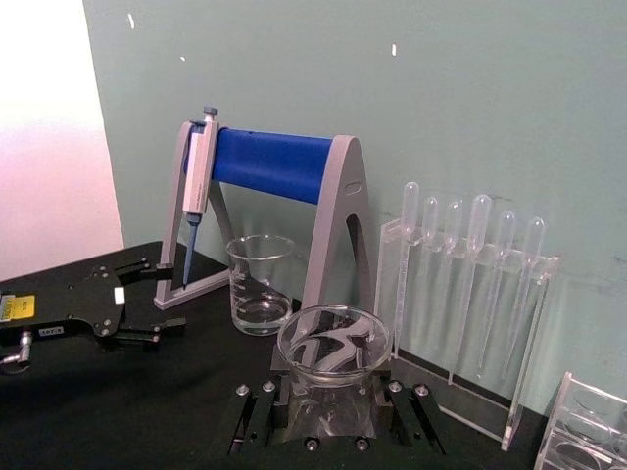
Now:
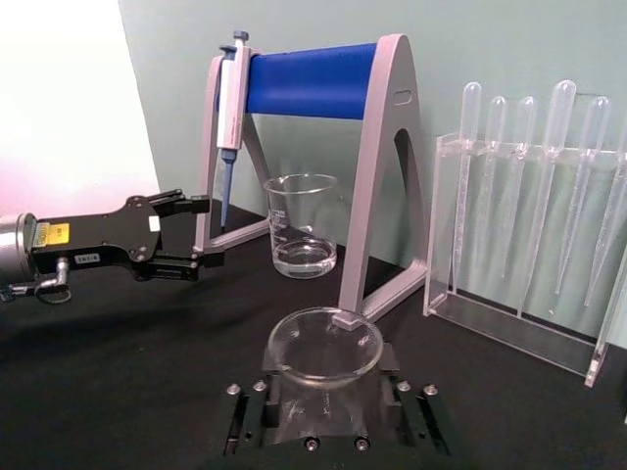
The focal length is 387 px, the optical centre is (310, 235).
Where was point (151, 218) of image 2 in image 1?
[116, 290]
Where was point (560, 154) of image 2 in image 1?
[480, 252]
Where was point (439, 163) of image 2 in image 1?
[383, 247]
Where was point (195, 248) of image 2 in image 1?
[156, 301]
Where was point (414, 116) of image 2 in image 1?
[363, 203]
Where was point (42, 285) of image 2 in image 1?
[5, 361]
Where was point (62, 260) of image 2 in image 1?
[26, 335]
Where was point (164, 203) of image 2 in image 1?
[129, 271]
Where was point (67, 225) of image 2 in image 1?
[32, 298]
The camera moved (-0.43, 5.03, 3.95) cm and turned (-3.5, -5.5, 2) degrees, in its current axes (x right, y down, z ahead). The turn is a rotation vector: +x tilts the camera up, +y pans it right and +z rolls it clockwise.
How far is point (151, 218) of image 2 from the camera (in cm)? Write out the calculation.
In image 1: (116, 290)
Lens distortion: small
Without the rotation = (116, 290) rotated by (3.5, 5.5, -2) degrees = (163, 270)
Disparity in y = 270 - 218 = 52 px
Pixels from centre = 270 - 235 = 35 px
Depth = (focal length * move down - pixels from centre * move ahead) / disparity = (387 * 5.03 - 35 * 3.95) / 52 = (1946.61 - 138.25) / 52 = 1808.36 / 52 = 34.8 cm
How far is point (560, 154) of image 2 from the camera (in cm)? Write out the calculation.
In image 1: (480, 252)
Lens distortion: small
Without the rotation = (480, 252) rotated by (3.5, 5.5, -2) degrees = (526, 222)
Disparity in y = 222 - 154 = 68 px
Pixels from centre = 222 - 235 = -13 px
Depth = (focal length * move down - pixels from centre * move ahead) / disparity = (387 * 5.03 - (-13) * 3.95) / 68 = (1946.61 - (-51.35)) / 68 = 1997.96 / 68 = 29.4 cm
